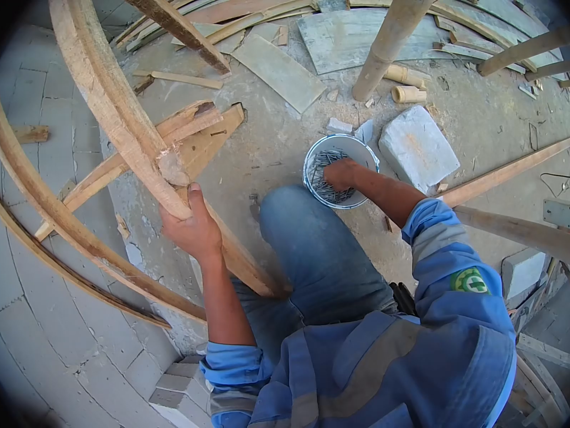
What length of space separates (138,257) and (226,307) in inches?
30.23

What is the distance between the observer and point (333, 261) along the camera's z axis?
44.1 centimetres

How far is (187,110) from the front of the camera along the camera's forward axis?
0.868 ft

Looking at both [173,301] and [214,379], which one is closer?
[214,379]

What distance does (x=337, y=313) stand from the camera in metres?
0.415

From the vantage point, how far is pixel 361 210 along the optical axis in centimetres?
70.1

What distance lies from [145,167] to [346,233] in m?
0.419

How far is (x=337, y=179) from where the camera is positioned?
51.4cm

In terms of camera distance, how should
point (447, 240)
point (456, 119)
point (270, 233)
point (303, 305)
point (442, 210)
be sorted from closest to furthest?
point (447, 240)
point (442, 210)
point (303, 305)
point (270, 233)
point (456, 119)

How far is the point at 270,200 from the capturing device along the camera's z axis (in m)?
0.515

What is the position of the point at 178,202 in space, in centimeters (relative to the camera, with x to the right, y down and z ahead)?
(-16.2, -1.8, 30.5)

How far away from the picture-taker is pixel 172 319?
2.910ft

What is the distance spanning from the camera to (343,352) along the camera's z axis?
25.5 centimetres

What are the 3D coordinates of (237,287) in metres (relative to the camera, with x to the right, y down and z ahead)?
(-0.140, 0.215, 0.608)

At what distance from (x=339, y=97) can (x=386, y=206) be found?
450mm

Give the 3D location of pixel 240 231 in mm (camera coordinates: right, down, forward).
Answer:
(-157, 60, 757)

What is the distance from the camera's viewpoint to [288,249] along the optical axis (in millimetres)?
482

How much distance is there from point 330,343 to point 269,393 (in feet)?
0.472

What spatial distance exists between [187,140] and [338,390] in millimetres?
398

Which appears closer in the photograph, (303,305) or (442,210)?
(442,210)

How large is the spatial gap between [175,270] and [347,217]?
0.725 metres

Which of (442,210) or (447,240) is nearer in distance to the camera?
(447,240)

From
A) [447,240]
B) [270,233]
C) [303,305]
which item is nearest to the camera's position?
[447,240]
